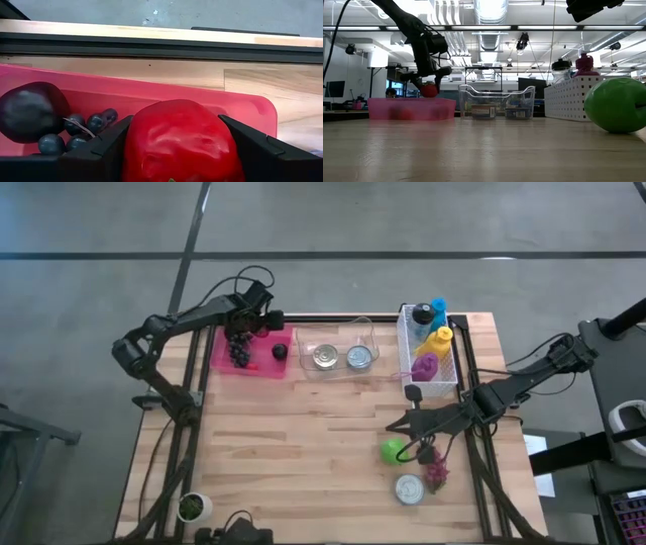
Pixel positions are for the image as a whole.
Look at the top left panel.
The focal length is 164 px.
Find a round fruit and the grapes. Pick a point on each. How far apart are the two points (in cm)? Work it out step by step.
Round fruit: at (31, 111), depth: about 13.0 cm
Grapes: at (76, 132), depth: about 14.3 cm
Gap in the image plane: about 3.6 cm
Depth gap = 14.3 - 13.0 = 1.3 cm
Distance = sqrt(gap in the image plane^2 + depth gap^2) = sqrt(3.6^2 + 1.3^2) = 3.8 cm
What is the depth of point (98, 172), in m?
0.057
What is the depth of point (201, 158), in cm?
6.6
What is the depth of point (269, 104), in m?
0.146
